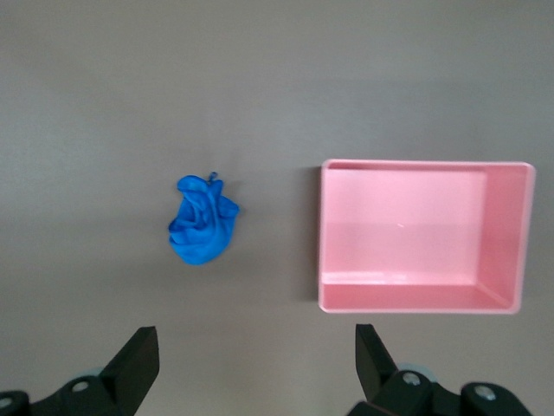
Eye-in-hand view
> how far forward must the claw go to be level with the crumpled blue cloth wad at <202, 220>
About 0.42 m along the axis.
> Estimate how far the crumpled blue cloth wad at <202, 220> sits to the left or right of the gripper tips.
For the crumpled blue cloth wad at <202, 220>: 0.12 m to the left.
